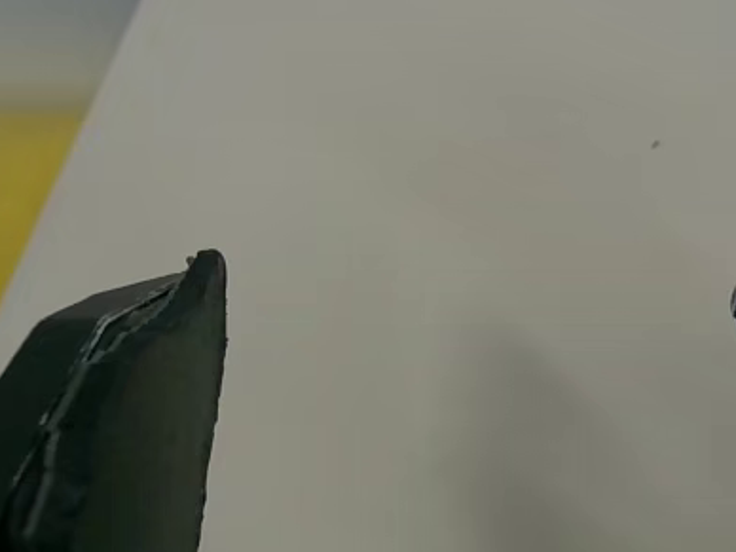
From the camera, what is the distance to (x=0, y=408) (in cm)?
6.3

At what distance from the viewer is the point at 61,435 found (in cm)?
5.9

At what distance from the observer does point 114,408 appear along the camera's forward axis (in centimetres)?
6.3

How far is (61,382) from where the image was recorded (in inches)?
2.52

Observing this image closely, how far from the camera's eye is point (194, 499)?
8.3cm
